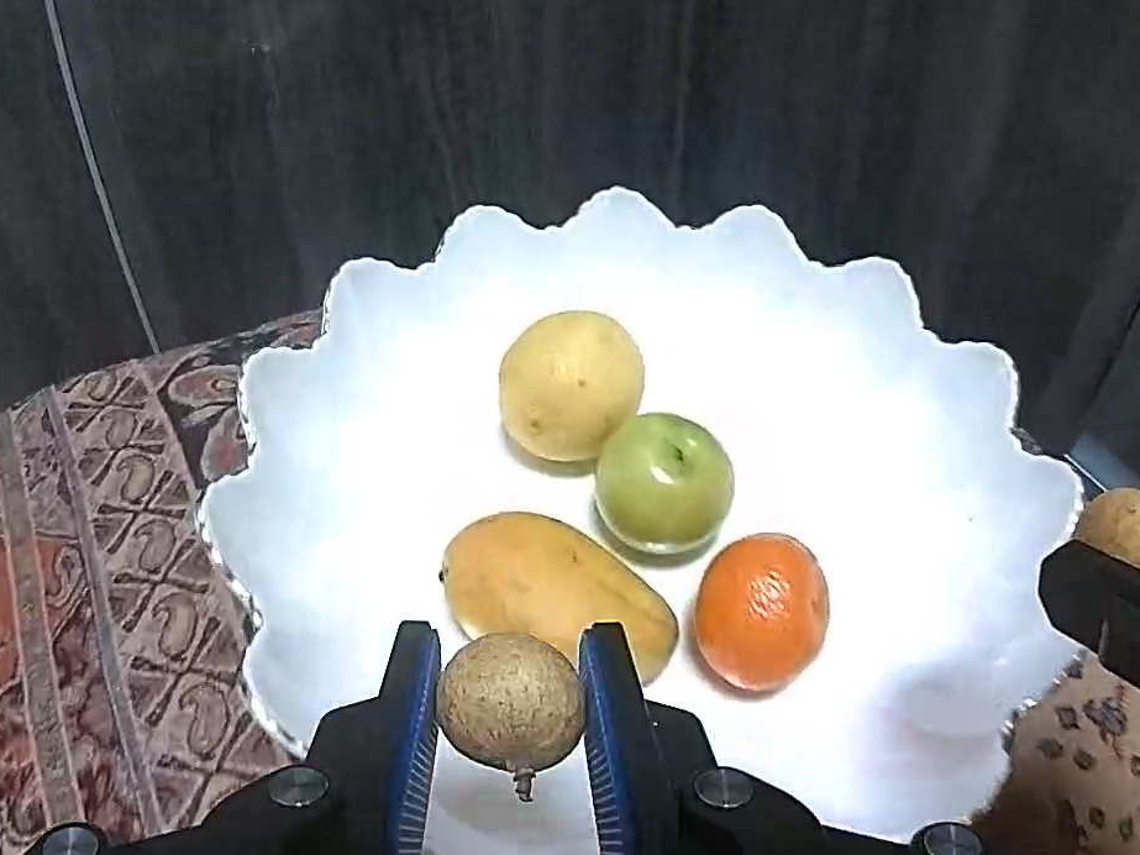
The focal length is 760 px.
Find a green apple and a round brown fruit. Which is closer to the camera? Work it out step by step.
Green apple: pixel (663, 486), depth ~ 24.0 cm
Round brown fruit: pixel (513, 702), depth ~ 10.6 cm
Depths: 10.6 < 24.0
Closer to the camera: round brown fruit
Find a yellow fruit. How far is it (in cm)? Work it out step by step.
Location: (571, 387)
Edges: (516, 448), (619, 323)
Span in pixels = sqrt((619 - 516)**2 + (448 - 323)**2) = 162 px
Real span ~ 6.0 cm
Depth = focal length * real span / span in pixels = 760 * 6.0 / 162 = 28.1 cm
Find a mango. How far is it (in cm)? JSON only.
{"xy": [556, 585], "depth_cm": 22.0}
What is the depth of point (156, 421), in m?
0.328
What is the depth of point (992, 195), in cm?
36.5
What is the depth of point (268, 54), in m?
0.380
